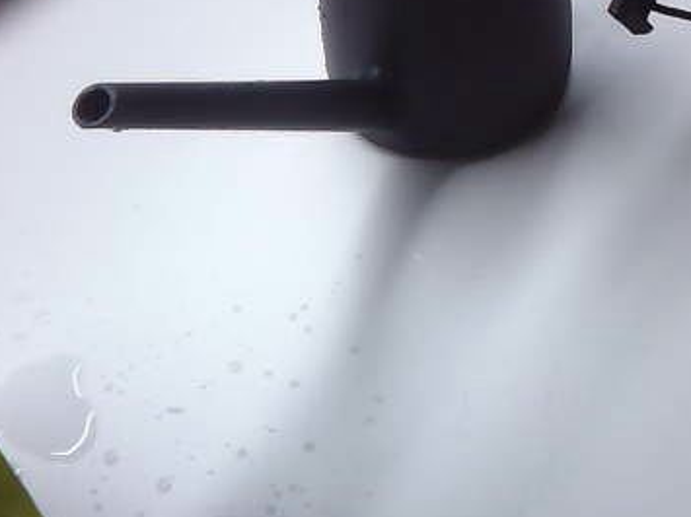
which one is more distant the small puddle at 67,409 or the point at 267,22 Probably the point at 267,22.
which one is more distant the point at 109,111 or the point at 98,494 Probably the point at 98,494.
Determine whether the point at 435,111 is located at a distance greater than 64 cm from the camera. No
